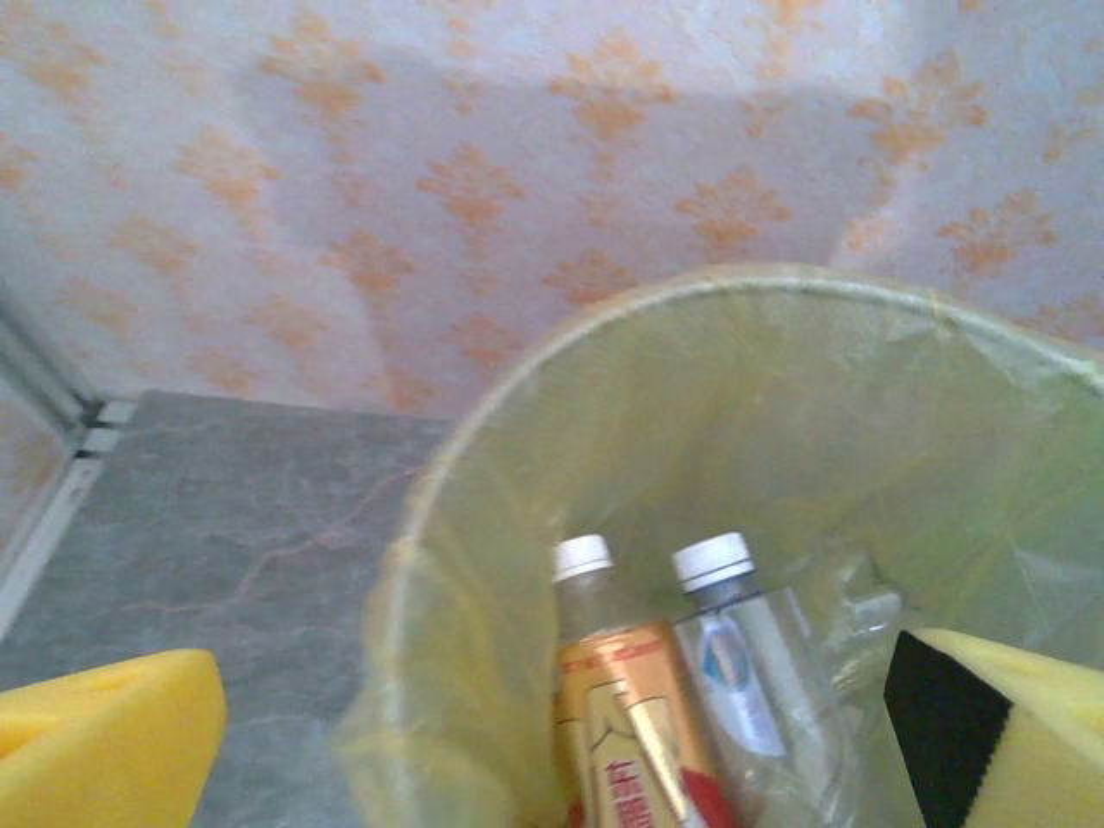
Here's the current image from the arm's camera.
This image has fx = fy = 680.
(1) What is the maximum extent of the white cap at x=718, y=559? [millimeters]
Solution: 32 millimetres
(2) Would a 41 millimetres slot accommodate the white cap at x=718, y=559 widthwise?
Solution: yes
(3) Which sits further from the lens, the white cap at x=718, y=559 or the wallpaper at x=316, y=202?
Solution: the wallpaper
